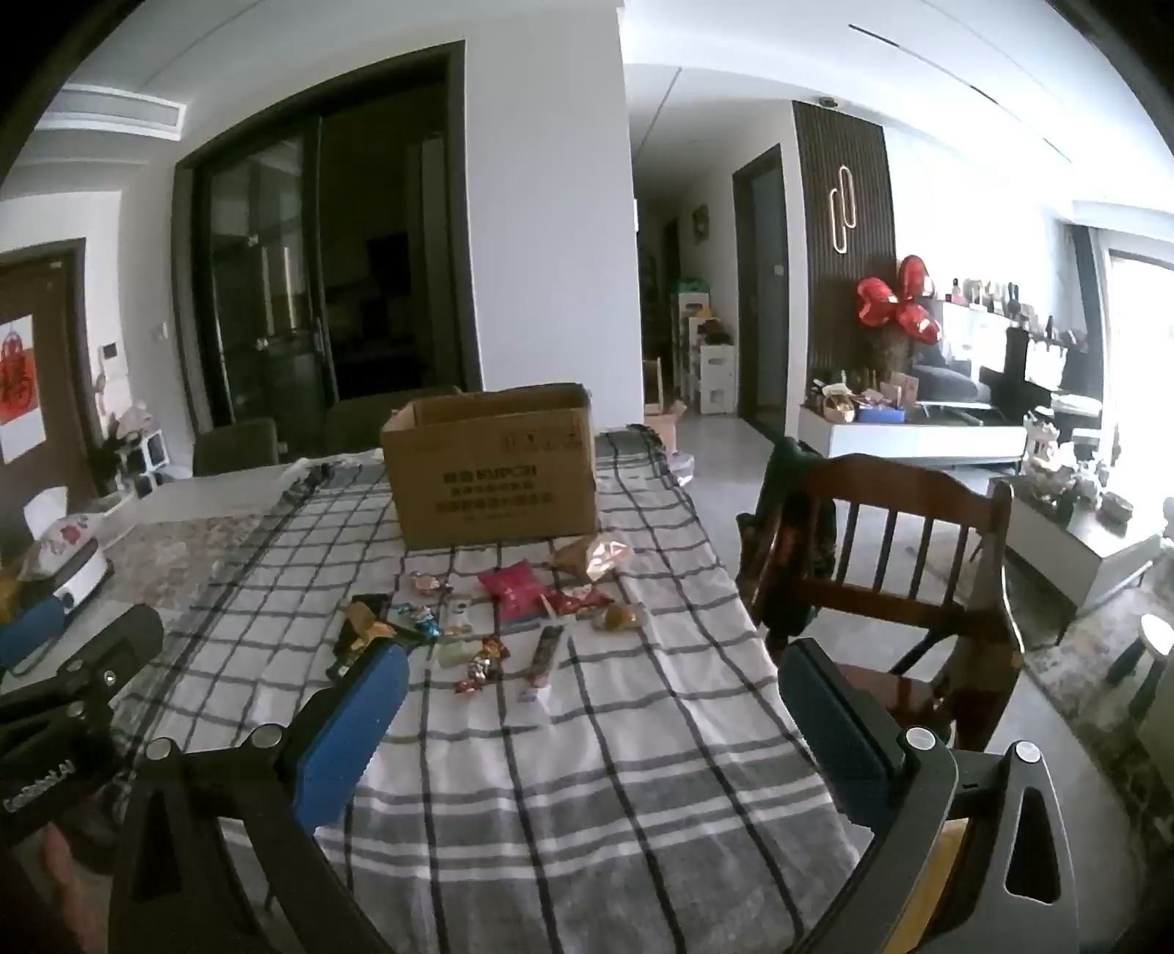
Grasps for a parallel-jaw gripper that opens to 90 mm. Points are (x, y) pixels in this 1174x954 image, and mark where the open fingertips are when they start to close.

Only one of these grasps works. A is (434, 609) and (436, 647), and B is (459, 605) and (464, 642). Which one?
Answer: A

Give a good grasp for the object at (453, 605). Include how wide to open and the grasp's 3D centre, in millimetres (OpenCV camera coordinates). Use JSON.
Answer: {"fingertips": [[434, 648], [434, 609]], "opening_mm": 56, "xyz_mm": [-142, 108, 376]}

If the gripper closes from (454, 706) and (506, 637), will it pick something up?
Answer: Yes

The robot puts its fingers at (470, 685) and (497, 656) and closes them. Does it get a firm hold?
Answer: No

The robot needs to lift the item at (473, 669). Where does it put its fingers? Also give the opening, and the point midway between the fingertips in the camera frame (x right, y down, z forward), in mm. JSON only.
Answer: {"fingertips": [[463, 666], [506, 674]], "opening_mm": 36, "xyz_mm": [-85, 127, 327]}

